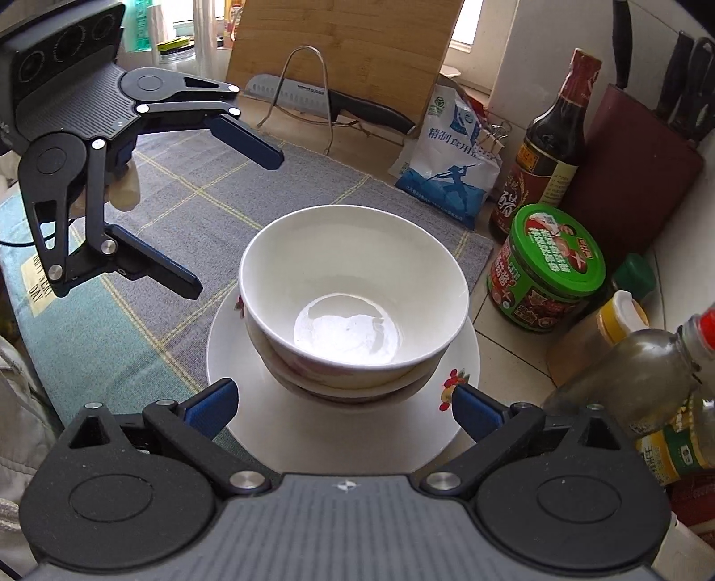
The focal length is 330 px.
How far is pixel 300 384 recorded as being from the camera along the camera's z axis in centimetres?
13.7

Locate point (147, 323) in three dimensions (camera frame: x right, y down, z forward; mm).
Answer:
(-175, 14, 253)

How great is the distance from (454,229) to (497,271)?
3.38 inches

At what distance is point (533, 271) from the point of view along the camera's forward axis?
0.796 ft

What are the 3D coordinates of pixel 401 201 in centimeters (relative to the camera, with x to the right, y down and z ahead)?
(6.2, -12.5, 37.5)

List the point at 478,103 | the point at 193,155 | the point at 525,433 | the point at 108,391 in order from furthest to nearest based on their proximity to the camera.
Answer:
the point at 193,155
the point at 478,103
the point at 108,391
the point at 525,433

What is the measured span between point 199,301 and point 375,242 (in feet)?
0.55

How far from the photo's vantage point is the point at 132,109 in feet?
0.46

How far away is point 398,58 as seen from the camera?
1.090 feet

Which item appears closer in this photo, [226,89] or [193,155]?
[226,89]

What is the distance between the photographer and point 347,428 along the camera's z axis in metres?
0.20

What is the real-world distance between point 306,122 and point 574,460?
56.2 cm

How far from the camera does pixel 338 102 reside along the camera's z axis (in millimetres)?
384

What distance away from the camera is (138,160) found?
0.40 metres

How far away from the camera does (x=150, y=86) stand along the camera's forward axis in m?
0.15

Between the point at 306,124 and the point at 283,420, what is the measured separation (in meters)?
0.47

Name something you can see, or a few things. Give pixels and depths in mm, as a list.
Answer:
- bowls (352, 286): 194 mm
- mat (178, 201): 349 mm
- cutting board (349, 53): 353 mm
